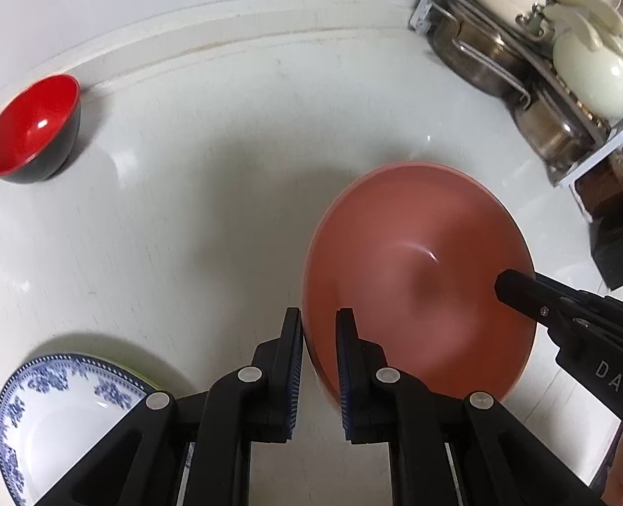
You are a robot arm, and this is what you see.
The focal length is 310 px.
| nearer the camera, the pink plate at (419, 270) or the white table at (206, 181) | the pink plate |
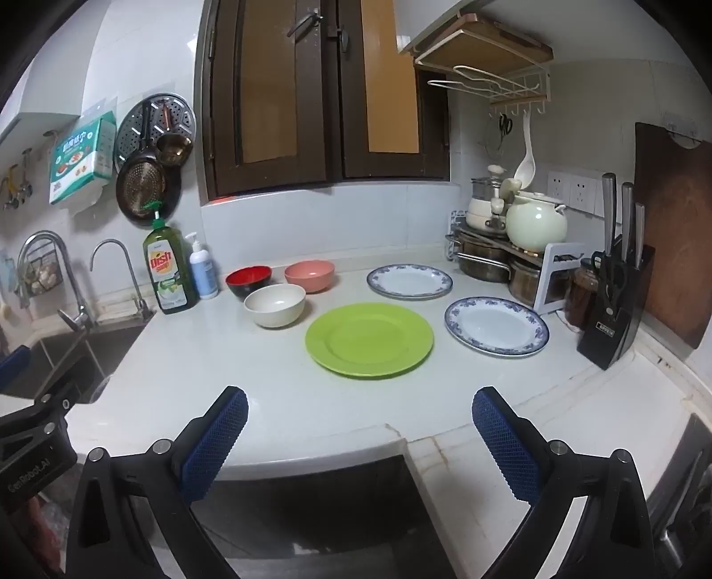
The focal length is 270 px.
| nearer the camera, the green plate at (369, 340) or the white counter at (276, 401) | the white counter |
